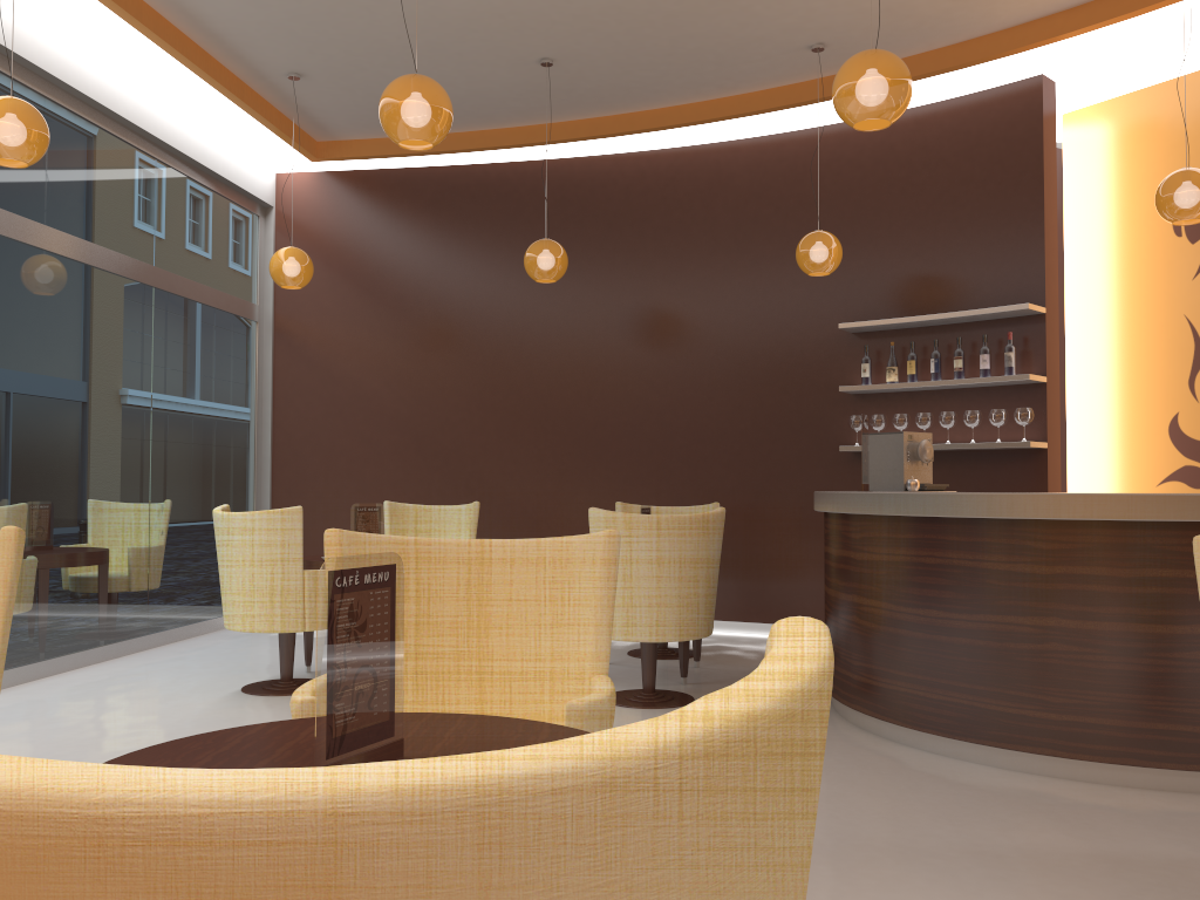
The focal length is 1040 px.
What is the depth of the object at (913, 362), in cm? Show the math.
Edge pixels: (911, 341), (913, 382)
Physical span ≈ 28.3 cm
Span in the image = √((913 − 911)² + (382 − 341)²) = 41 px
Depth = focal length × physical span / span in the image = 1040 × 28.3 / 41 = 717.9 cm
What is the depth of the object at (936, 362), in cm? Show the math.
Edge pixels: (935, 339), (937, 381)
Physical span ≈ 28.5 cm
Span in the image = √((937 − 935)² + (381 − 339)²) = 42 px
Depth = focal length × physical span / span in the image = 1040 × 28.5 / 42 = 705.7 cm
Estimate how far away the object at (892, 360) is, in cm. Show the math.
Edge pixels: (891, 342), (892, 383)
Physical span ≈ 28.5 cm
Span in the image = √((892 − 891)² + (383 − 342)²) = 41 px
Depth = focal length × physical span / span in the image = 1040 × 28.5 / 41 = 722.9 cm
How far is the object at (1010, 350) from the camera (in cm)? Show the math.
Edge pixels: (1009, 331), (1009, 376)
Physical span ≈ 28.6 cm
Span in the image = 376 − 331 = 45 px
Depth = focal length × physical span / span in the image = 1040 × 28.6 / 45 = 661.0 cm
